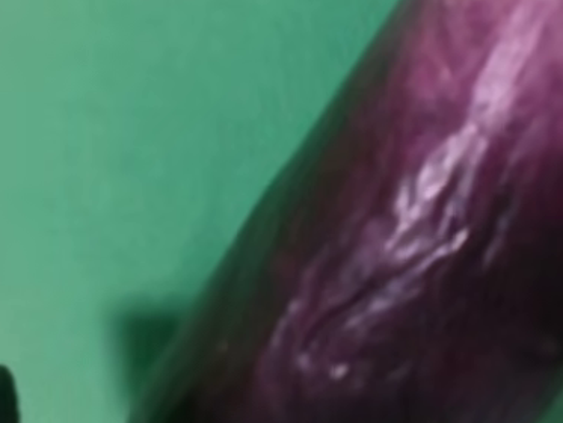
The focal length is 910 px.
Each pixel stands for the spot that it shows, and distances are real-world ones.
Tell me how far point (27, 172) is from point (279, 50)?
0.142 feet

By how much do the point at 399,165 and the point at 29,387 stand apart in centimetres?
8.8

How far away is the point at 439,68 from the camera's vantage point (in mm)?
96

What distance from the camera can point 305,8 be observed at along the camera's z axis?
0.128 m

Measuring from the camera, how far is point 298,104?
0.134 m

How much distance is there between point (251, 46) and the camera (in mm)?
131

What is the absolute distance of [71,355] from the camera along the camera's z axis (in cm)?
15.5

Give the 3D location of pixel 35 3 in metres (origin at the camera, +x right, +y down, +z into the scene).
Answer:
(-0.035, -0.029, 0.130)

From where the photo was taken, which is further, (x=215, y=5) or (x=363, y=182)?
(x=215, y=5)

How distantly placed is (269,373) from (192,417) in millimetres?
13

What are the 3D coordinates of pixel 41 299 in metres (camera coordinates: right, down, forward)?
(-0.039, 0.014, 0.151)

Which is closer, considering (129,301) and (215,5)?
(215,5)

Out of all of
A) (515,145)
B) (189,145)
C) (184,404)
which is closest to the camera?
(515,145)

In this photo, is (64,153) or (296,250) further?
(64,153)

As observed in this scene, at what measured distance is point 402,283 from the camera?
10.0 cm

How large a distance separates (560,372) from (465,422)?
13mm

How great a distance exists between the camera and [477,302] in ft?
0.322

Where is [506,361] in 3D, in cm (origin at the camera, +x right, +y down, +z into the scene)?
(2.5, 1.7, 10.2)

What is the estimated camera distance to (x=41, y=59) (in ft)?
0.437

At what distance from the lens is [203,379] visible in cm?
11.3

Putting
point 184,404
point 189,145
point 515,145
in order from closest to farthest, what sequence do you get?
point 515,145, point 184,404, point 189,145

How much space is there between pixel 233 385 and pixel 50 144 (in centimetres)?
5.1

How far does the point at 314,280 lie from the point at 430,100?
24 millimetres
